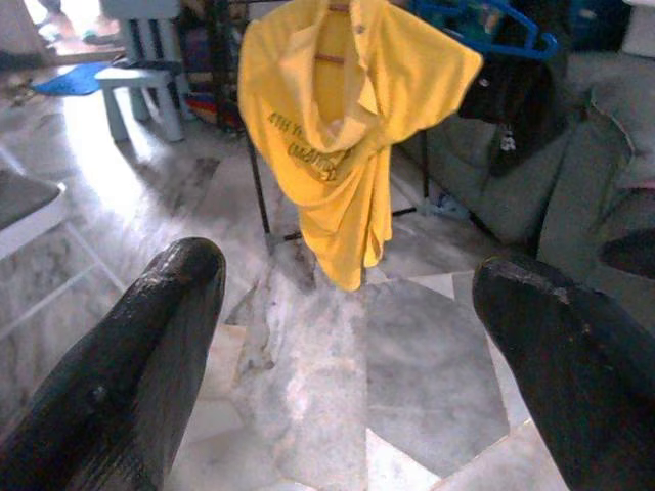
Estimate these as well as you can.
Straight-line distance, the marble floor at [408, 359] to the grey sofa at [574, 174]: 0.571 m.
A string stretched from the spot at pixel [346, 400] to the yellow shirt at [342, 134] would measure 0.559 m.
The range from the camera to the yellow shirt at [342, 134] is 0.670 m.
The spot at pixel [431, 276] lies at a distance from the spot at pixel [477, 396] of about 0.364 m.
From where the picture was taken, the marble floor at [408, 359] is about 0.970 m away.
